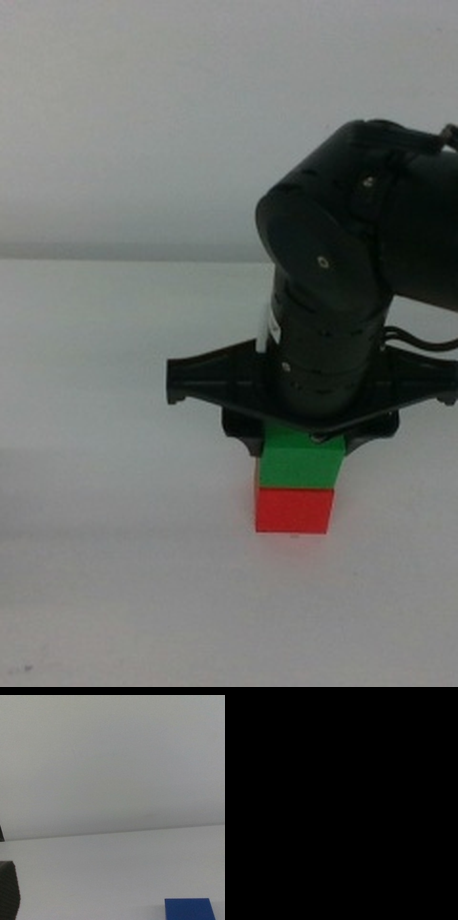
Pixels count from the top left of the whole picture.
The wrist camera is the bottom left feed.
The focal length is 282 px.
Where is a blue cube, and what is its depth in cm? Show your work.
Pixel: (189, 909)
Opposite edges: (165, 909), (212, 909)
Apparent size = 212 - 165 = 47 px
Real size: about 5.2 cm
Depth = focal length * real size / apparent size = 282 * 5.2 / 47 = 31.2 cm
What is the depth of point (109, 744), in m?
0.584
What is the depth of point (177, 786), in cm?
62.1
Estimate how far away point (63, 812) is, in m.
0.643
